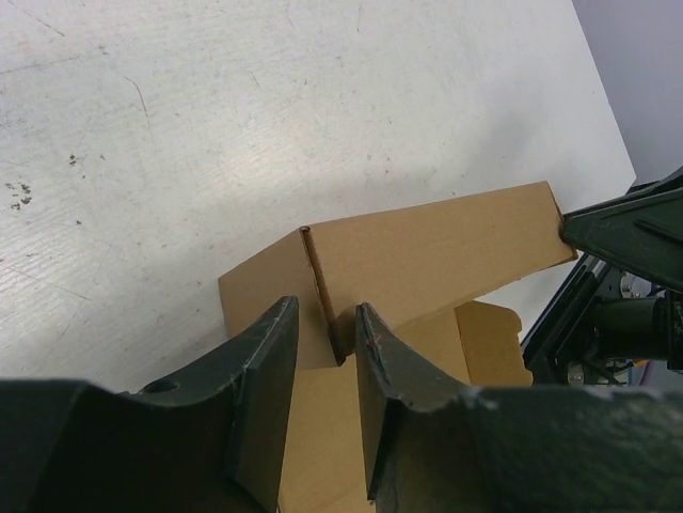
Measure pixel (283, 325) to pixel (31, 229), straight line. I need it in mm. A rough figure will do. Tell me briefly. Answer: roughly 133 millimetres
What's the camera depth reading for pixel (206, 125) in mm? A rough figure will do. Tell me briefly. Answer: Looks like 227 millimetres.
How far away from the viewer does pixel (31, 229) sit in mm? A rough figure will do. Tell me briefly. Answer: Its depth is about 176 millimetres.
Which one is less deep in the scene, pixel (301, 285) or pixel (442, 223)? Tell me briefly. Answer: Pixel (301, 285).
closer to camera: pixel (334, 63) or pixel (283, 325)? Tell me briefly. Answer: pixel (283, 325)
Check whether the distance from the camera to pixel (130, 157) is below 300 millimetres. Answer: Yes.
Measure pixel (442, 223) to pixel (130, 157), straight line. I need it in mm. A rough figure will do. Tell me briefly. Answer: Best guess: 152 millimetres.
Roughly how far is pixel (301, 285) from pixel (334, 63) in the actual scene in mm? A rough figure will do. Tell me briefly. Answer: The distance is about 193 millimetres.
